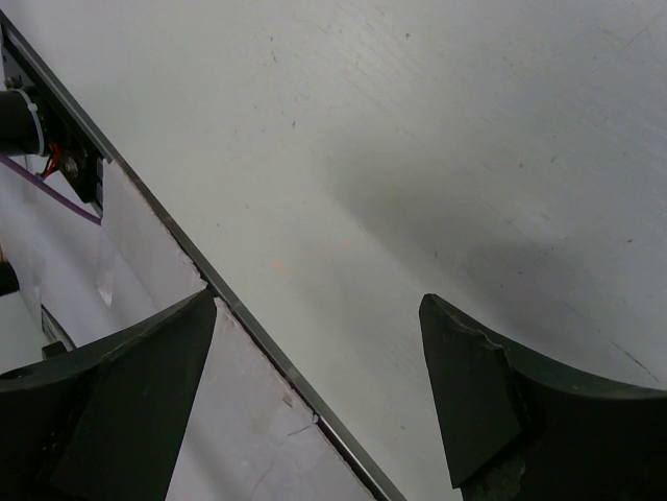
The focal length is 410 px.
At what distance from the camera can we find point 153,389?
9.9cm

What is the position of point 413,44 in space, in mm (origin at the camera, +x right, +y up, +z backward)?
(30, 80, -152)

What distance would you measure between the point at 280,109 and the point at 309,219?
0.190 ft

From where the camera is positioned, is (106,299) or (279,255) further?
(106,299)

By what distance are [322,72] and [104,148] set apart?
26.3 cm

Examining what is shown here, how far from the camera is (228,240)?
0.896 ft

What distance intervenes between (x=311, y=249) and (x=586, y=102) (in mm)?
141

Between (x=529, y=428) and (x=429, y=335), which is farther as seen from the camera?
(x=429, y=335)

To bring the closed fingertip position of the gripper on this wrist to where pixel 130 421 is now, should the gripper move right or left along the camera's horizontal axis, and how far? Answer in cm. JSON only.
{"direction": "left", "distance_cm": 3.8}

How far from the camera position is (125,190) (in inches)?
13.81

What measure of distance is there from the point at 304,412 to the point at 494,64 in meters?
0.23

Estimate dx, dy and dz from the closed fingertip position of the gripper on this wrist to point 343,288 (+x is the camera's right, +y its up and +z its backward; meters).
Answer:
(0.011, 0.000, -0.066)

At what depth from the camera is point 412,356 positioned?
0.650 ft

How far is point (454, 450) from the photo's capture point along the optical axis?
109 mm

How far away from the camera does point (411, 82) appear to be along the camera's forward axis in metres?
0.16

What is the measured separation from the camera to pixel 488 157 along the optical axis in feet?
0.48

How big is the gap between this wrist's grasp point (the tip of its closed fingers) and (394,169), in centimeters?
6.7

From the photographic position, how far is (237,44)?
0.21 metres

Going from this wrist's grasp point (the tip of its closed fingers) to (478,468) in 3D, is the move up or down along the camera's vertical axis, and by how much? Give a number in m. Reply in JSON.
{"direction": "down", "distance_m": 0.031}

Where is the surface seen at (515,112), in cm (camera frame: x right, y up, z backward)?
(6.1, 4.9, -13.7)

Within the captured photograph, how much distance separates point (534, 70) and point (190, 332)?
0.14m

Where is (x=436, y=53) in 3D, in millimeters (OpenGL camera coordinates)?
(37, 74, -148)

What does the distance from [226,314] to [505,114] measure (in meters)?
0.23

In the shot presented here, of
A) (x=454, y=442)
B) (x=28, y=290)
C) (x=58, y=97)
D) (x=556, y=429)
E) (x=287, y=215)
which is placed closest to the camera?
(x=556, y=429)

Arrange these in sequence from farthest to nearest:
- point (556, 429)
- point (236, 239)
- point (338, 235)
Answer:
point (236, 239) → point (338, 235) → point (556, 429)

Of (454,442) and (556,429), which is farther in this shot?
(454,442)

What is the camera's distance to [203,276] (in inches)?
12.19
